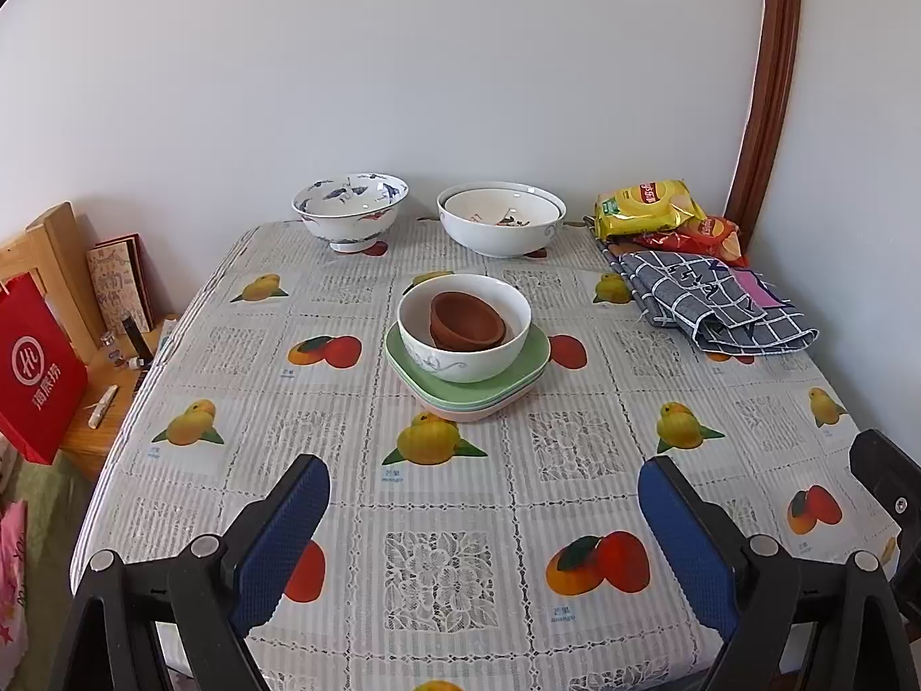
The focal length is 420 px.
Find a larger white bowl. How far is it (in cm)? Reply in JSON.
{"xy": [448, 366], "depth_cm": 34.2}
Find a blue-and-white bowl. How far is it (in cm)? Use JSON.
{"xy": [357, 217], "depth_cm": 52.3}
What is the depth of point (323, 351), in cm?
43.0
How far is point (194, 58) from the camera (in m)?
0.448
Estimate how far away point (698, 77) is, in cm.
57.7
